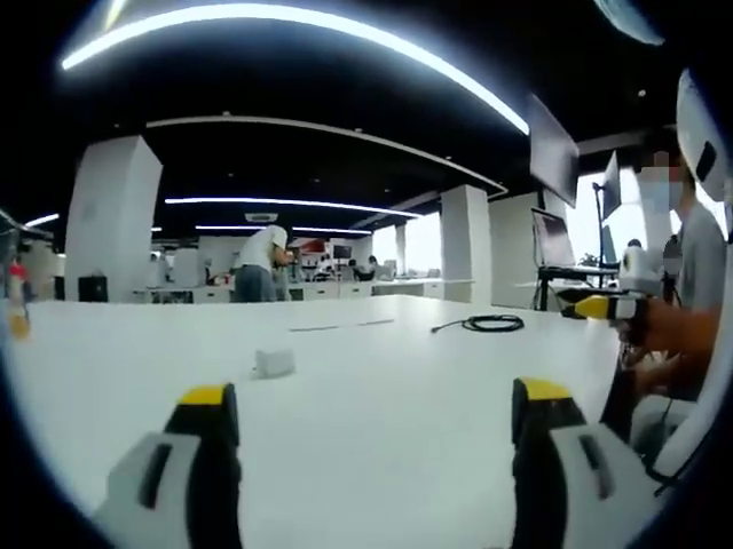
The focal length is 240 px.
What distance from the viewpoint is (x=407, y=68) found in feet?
5.587

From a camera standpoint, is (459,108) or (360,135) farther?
(360,135)

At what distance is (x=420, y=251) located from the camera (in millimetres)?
6059

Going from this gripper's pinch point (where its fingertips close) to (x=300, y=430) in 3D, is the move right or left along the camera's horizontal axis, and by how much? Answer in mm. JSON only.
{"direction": "left", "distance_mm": 60}

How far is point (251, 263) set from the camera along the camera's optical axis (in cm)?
163.9

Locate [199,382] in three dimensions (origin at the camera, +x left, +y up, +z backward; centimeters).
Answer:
(22.3, -14.3, -23.2)

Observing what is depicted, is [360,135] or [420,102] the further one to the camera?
[360,135]

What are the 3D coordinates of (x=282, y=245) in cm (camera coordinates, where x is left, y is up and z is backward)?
(73.6, 23.6, -191.3)

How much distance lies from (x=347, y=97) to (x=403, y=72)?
711 mm

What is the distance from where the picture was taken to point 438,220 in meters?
5.668

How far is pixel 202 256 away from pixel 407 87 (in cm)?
290.5

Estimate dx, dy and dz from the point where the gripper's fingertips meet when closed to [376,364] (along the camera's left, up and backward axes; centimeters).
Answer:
(-1.2, -8.9, -22.6)

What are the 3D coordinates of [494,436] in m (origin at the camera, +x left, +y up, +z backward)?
(-0.106, -0.139, -0.150)

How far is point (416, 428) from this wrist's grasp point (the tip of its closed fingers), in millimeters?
115

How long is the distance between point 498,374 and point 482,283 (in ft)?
14.714

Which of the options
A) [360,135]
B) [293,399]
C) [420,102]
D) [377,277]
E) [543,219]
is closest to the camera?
[293,399]

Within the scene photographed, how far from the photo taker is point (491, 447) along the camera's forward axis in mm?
135

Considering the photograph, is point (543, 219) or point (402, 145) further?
point (402, 145)

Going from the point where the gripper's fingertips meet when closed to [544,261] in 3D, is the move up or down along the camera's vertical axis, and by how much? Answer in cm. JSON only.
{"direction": "up", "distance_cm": 9.5}

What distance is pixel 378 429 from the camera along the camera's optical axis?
18.3 cm

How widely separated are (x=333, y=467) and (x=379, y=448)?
0.041m

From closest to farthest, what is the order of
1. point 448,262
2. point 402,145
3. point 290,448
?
point 290,448 → point 402,145 → point 448,262

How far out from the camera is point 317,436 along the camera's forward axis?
17.0cm

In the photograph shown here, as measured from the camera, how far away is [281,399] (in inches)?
9.04

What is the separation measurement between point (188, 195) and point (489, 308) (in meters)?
5.552

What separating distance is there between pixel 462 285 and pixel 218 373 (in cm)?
429.1

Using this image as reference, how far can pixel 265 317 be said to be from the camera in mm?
722
